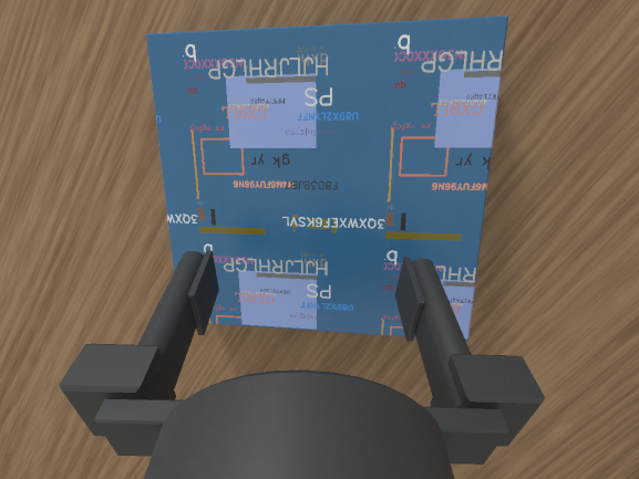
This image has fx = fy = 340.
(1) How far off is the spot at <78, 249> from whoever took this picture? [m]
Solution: 0.212
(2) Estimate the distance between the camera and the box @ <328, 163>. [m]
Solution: 0.149
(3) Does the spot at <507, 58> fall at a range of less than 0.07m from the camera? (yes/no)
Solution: no
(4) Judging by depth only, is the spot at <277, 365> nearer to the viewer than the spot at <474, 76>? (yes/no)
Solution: no
